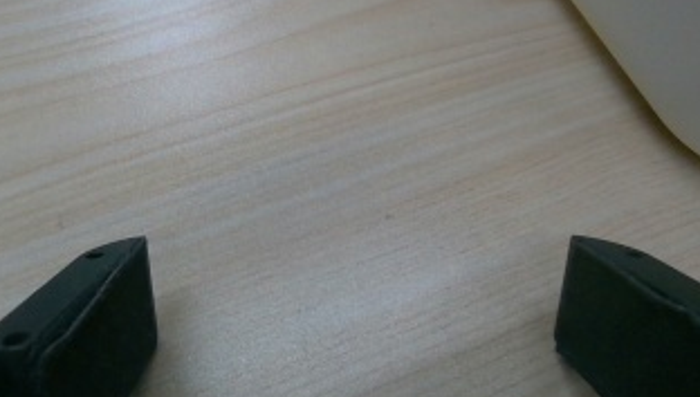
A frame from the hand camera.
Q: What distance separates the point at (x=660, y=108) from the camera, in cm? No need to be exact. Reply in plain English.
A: 14 centimetres or so.
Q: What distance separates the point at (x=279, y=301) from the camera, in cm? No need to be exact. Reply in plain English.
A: 10 centimetres or so.
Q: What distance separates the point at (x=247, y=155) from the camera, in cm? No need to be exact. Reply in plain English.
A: 12 centimetres or so.
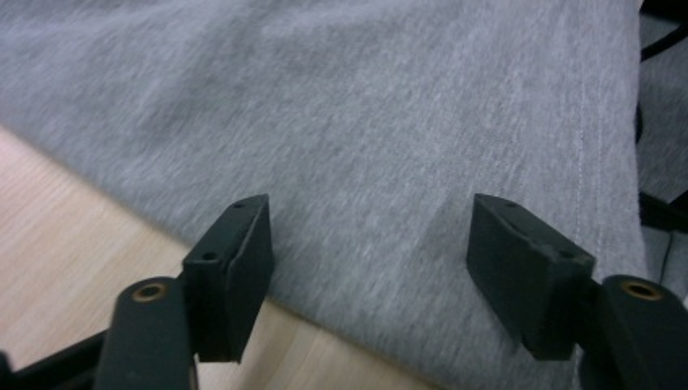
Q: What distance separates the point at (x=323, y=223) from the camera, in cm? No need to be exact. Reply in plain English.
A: 10 centimetres or so.
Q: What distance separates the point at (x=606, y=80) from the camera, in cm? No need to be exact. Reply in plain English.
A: 13 centimetres or so.
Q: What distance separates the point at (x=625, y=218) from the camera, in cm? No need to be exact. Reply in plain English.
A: 10 centimetres or so.
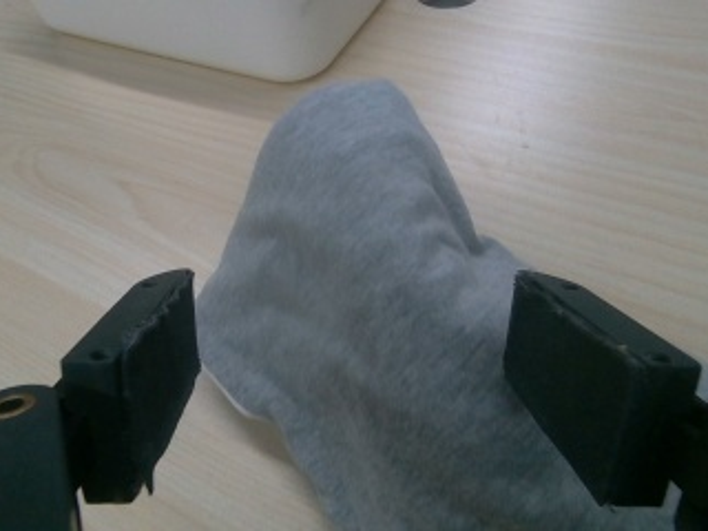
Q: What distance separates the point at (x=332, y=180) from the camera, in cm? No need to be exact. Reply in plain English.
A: 13 centimetres or so.
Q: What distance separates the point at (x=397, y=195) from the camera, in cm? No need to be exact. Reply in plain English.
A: 12 centimetres or so.
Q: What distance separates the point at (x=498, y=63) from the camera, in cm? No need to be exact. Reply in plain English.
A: 32 centimetres or so.
